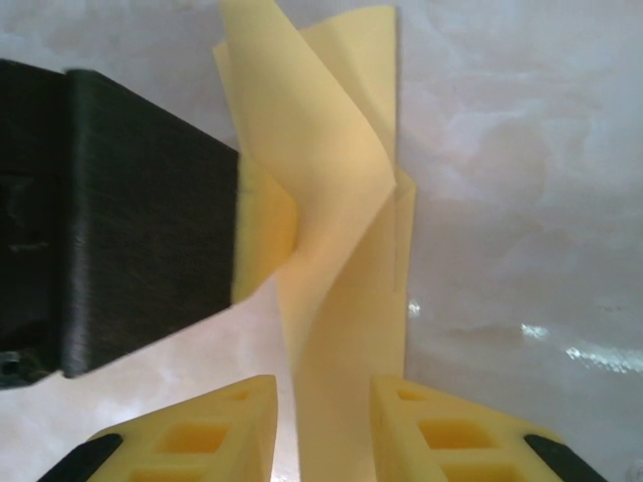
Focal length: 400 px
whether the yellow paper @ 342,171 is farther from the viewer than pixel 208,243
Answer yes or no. Yes.
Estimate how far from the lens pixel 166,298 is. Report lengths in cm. About 7.6 cm from the camera.
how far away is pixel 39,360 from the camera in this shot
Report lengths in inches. Around 2.9 in.
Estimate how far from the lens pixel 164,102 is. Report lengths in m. About 0.161 m from the camera.
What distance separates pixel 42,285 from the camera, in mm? I'd estimate 71 mm.
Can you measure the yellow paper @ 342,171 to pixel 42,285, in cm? Close to 8.7 cm.
